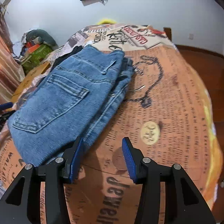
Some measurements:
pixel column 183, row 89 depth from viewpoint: 0.208 m
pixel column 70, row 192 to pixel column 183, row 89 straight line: 0.296 m
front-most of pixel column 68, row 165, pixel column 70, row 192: pixel column 68, row 165
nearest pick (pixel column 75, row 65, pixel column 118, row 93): pixel column 118, row 93
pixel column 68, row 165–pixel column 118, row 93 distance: 0.145 m
